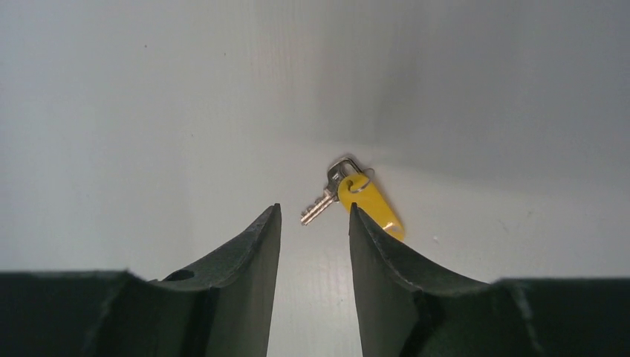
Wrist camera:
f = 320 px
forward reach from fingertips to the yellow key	2.6 centimeters.
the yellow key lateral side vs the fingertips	Right.
